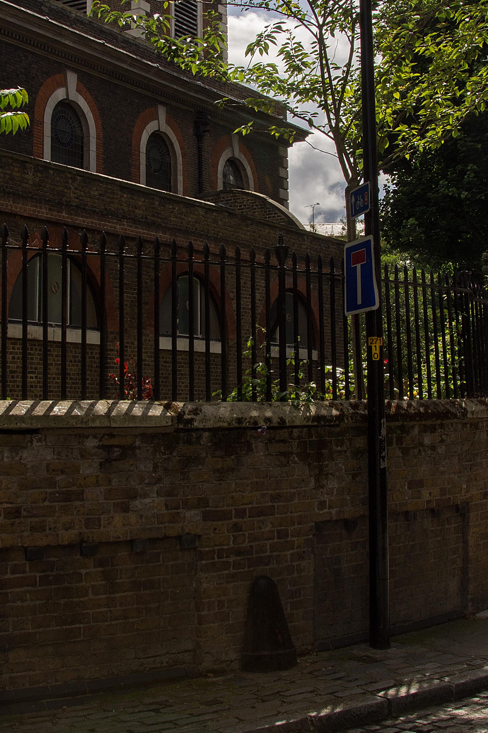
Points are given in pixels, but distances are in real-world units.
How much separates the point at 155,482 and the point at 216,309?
928 cm

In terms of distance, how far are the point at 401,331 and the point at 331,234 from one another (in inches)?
708

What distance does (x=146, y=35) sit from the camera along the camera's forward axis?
54.5 feet

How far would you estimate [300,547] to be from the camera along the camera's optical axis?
7830mm

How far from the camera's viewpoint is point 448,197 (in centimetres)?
3073

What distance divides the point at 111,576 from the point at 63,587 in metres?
0.33

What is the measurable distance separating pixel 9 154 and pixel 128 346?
354 centimetres

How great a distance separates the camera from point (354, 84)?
11.9m

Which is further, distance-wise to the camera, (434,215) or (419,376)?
(434,215)

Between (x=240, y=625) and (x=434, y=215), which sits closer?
(x=240, y=625)

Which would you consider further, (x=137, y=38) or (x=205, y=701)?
(x=137, y=38)

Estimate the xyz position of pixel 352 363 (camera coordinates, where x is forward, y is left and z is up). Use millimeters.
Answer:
(12347, -1204, 47)

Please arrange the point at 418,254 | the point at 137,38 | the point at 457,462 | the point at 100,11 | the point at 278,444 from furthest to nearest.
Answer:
the point at 418,254, the point at 137,38, the point at 100,11, the point at 457,462, the point at 278,444

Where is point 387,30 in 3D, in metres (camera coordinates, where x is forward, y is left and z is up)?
(11.83, -1.57, 3.67)

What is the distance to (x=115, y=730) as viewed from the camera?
6.03 m

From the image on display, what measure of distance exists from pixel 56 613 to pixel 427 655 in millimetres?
2885

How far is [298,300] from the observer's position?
28.5 feet

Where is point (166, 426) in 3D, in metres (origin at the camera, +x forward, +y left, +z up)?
(6.97, 0.49, -0.37)

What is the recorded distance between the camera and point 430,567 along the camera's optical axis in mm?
9059

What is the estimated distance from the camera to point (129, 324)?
54.0 ft

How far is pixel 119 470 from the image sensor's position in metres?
6.80

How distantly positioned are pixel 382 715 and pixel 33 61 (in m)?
18.5

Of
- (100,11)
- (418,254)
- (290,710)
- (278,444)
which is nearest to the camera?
(290,710)
